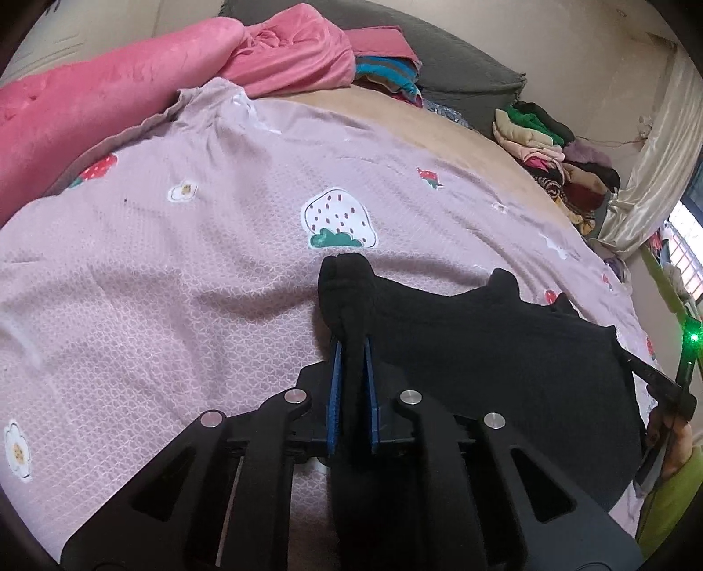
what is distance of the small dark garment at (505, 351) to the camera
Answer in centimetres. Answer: 17.1 cm
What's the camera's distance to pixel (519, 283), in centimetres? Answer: 26.2 cm
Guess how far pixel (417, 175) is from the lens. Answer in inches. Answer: 13.7 in
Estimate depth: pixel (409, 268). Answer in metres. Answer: 0.190 m
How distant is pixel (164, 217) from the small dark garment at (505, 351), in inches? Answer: 10.9 in
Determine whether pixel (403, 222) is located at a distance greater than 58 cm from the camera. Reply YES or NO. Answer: NO
